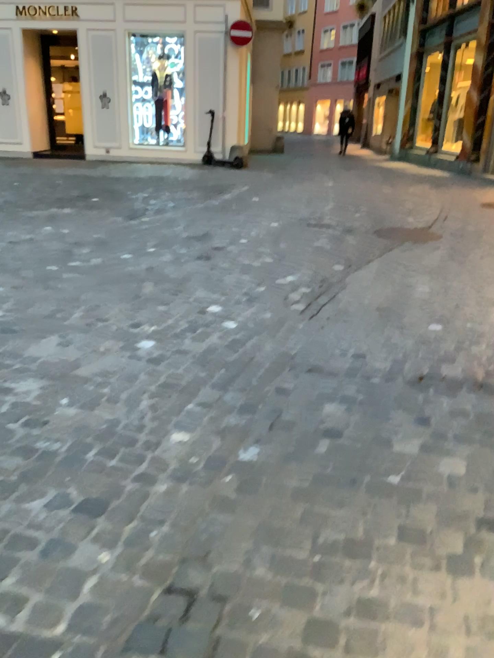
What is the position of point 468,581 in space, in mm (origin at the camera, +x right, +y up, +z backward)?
(609, -711, -1498)

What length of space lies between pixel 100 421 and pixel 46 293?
1880 mm

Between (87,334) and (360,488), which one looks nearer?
(360,488)

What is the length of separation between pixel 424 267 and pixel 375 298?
0.99 m

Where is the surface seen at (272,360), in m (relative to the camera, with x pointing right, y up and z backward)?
(0.14, -0.20, -2.93)

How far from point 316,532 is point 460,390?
3.95 feet

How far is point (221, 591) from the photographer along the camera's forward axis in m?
1.49

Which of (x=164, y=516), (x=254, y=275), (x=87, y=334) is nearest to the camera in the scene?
(x=164, y=516)

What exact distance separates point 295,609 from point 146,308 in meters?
2.45

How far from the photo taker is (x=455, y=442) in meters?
2.14

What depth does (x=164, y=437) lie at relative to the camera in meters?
2.21

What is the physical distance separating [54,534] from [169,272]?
9.52 feet

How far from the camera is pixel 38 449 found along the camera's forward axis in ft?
6.84

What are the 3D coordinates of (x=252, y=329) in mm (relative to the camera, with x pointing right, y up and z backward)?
(38, -44, -3334)

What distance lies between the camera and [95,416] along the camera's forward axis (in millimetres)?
2322

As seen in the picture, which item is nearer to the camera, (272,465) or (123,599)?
(123,599)

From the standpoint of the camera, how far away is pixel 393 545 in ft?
5.35

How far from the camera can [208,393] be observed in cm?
257

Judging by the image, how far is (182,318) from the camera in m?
3.44

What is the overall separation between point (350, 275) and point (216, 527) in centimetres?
306

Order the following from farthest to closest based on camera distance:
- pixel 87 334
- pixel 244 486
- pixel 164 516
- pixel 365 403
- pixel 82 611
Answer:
pixel 87 334 → pixel 365 403 → pixel 244 486 → pixel 164 516 → pixel 82 611

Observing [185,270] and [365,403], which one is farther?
[185,270]

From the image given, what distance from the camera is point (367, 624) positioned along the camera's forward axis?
1377mm
